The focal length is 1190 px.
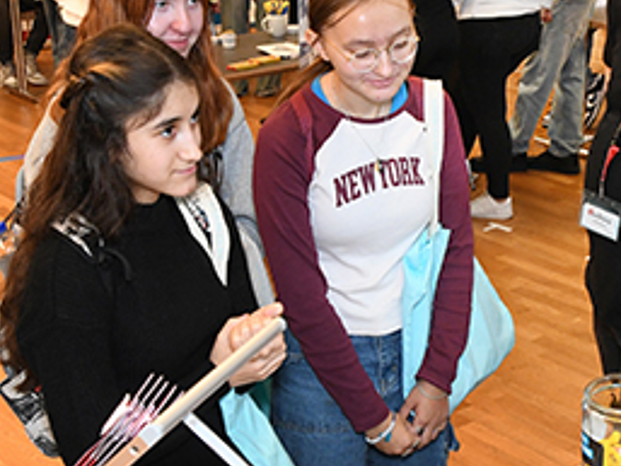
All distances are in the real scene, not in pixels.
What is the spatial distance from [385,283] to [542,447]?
1.51 metres

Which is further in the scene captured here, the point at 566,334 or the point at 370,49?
the point at 566,334

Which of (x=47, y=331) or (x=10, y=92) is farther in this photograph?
(x=10, y=92)

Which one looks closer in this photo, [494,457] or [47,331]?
[47,331]

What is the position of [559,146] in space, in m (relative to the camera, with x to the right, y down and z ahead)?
(1.30, -0.45, 6.09)

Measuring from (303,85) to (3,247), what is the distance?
2.33 feet

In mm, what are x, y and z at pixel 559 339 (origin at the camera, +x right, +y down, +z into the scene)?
(908, 387, 4244)

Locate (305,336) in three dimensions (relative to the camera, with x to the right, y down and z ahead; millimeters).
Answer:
(-6, 190, 2171)

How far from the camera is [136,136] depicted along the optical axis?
6.13 feet

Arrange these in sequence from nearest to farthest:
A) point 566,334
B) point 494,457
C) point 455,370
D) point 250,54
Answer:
point 455,370 → point 494,457 → point 566,334 → point 250,54

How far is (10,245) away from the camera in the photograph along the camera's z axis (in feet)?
7.68

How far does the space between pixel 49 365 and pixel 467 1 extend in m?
3.86

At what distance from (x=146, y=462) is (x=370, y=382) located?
18.2 inches

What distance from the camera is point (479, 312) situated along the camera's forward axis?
2360 millimetres

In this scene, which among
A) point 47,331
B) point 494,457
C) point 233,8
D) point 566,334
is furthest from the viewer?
point 233,8

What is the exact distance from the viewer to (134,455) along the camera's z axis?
109 centimetres

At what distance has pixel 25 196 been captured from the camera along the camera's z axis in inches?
81.1

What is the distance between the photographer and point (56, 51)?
635 centimetres

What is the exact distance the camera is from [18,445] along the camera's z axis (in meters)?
3.63

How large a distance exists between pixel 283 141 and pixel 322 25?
22 cm

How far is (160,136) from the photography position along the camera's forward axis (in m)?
1.87

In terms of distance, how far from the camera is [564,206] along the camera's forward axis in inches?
219

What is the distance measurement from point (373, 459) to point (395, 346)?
0.25 meters
